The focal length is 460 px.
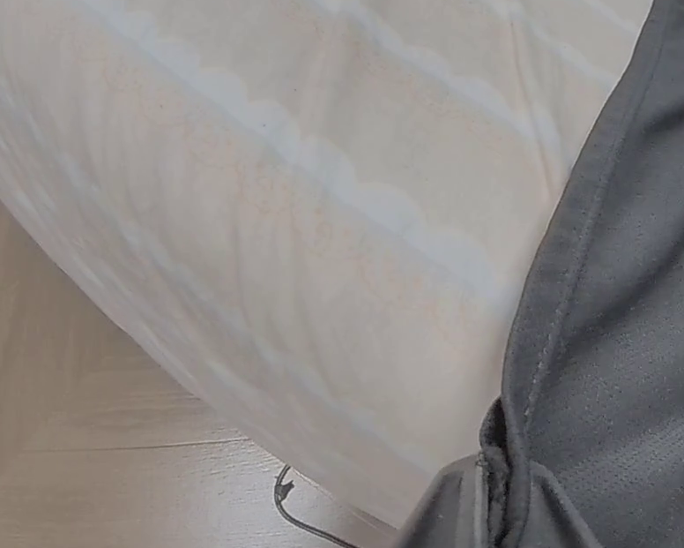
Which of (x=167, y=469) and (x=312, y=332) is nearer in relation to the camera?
(x=312, y=332)

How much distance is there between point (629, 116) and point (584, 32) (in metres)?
0.086

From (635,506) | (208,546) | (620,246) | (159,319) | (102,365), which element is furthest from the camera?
(102,365)

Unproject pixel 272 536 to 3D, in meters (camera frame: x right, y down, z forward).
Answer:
(-0.088, 0.283, 0.480)

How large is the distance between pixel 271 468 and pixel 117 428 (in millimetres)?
180

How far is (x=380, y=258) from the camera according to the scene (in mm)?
155

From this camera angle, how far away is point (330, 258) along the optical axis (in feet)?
0.514

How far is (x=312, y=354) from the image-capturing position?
0.547 ft

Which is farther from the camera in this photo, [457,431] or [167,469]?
[167,469]

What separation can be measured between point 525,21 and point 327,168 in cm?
15.5

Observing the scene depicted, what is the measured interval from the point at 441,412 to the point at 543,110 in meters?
0.140

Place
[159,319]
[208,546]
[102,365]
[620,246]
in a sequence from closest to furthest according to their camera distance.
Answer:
[620,246]
[159,319]
[208,546]
[102,365]

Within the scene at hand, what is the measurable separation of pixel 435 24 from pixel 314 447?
227 mm

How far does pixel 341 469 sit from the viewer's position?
240 millimetres

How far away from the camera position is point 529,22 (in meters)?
0.218

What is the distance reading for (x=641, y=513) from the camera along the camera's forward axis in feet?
0.374

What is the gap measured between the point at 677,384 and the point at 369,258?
0.373 ft

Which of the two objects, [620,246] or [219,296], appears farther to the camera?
[219,296]

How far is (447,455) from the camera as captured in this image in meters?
0.155

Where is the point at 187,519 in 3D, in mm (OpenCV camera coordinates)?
(-180, 262, 482)

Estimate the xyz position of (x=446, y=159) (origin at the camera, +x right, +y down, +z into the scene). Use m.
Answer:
(0.039, -0.044, 0.170)

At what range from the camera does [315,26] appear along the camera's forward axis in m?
0.196

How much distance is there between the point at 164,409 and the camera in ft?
1.745
